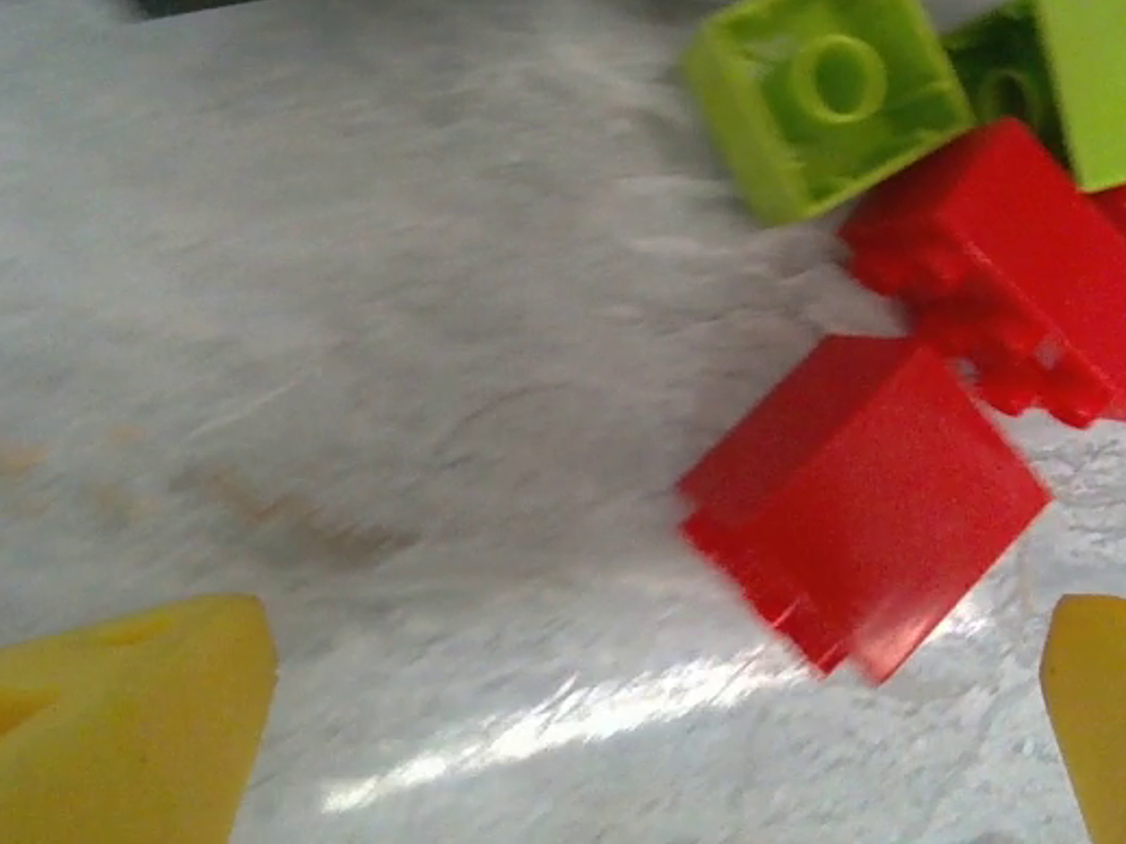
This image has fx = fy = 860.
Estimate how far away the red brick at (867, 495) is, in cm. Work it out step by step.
Physical span ≈ 4.2 cm
Opposite edges: (754, 609), (968, 395)
Span in the image = √((968 − 754)² + (609 − 395)²) = 303 px
Depth = focal length × physical span ÷ span in the image = 860 × 4.2 ÷ 303 = 11.9 cm
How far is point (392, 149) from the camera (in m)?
0.132
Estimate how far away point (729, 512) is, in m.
0.120
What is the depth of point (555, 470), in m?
0.138
